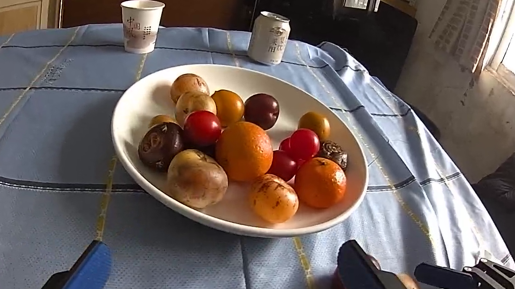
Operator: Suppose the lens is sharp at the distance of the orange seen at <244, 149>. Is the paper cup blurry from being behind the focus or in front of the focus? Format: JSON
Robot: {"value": "behind the focus"}
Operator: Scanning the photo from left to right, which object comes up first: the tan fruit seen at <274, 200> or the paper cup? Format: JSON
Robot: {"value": "the paper cup"}
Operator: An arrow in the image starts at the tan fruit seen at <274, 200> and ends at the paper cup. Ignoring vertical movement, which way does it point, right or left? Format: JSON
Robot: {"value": "left"}
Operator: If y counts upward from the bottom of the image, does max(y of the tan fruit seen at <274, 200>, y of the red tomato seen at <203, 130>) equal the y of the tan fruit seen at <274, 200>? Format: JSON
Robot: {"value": "no"}
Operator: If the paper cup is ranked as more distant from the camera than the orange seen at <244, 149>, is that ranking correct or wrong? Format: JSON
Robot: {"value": "correct"}
